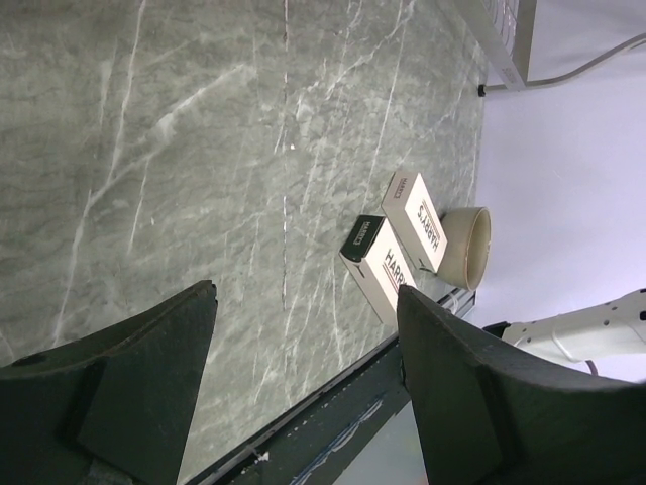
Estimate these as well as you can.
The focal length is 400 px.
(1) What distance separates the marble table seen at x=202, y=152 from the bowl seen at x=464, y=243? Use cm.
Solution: 47 cm.
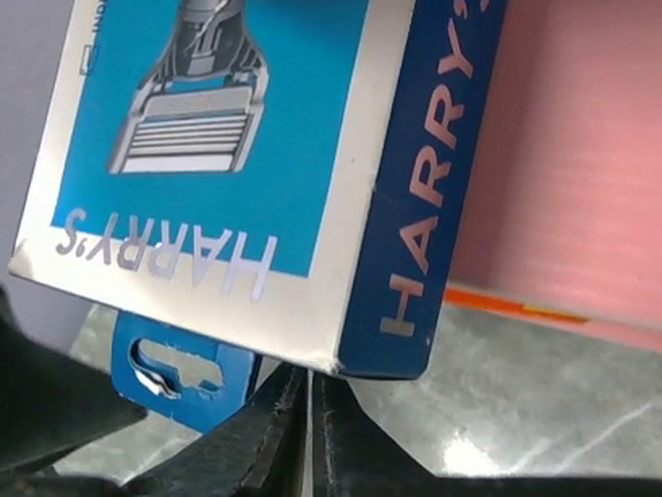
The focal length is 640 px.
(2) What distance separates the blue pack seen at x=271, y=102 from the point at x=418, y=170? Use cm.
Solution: 3 cm.
